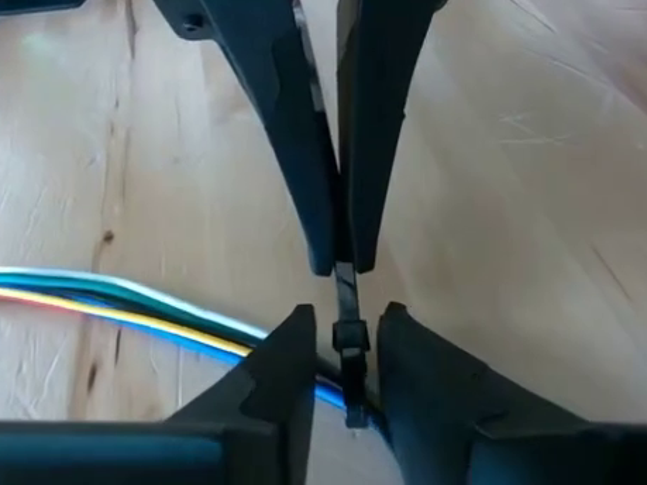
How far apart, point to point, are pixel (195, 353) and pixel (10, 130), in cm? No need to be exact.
15 cm

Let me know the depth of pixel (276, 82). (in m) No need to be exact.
0.09 m

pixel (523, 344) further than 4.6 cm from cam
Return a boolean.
true

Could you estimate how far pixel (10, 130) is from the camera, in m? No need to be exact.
0.19 m

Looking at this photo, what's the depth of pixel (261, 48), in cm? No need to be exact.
9 cm

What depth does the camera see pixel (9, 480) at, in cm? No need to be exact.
3 cm

